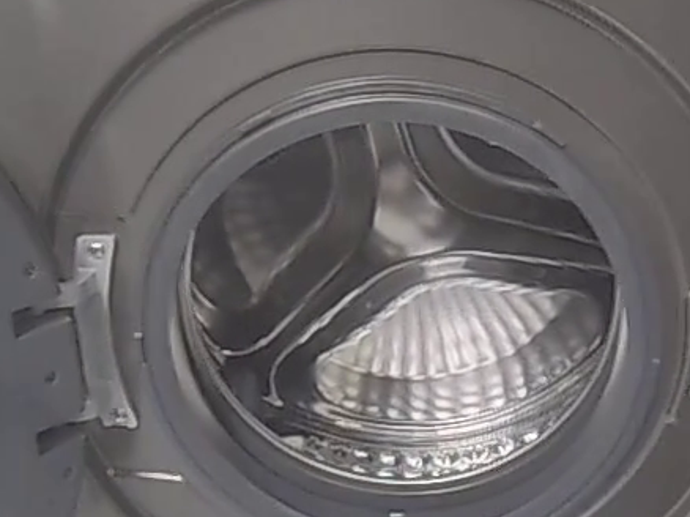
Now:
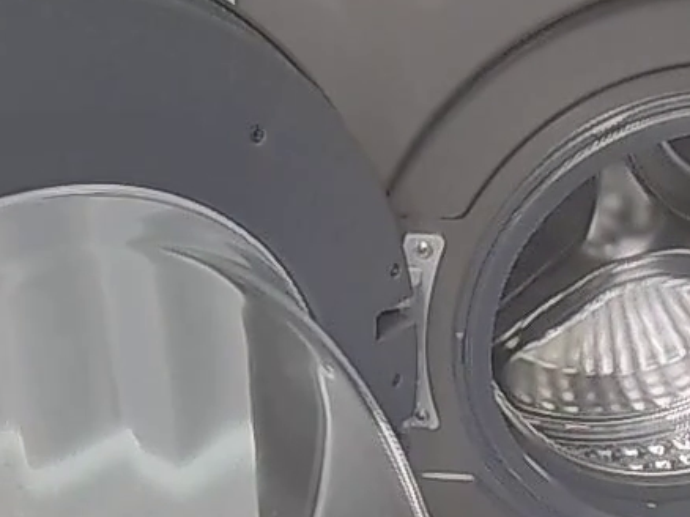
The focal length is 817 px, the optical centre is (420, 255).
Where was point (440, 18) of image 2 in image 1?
[82, 22]
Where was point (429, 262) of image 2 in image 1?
[102, 262]
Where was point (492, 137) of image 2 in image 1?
[147, 138]
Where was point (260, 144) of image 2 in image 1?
out of view
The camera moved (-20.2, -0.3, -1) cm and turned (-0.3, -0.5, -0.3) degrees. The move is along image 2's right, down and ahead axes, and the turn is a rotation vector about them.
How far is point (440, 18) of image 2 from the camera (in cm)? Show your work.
In image 1: (82, 22)
Lens distortion: too large to triangulate
Depth by eye ~ 45.2 cm
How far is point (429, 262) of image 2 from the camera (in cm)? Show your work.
In image 1: (102, 262)
Lens distortion: too large to triangulate
Depth by eye ~ 50.8 cm
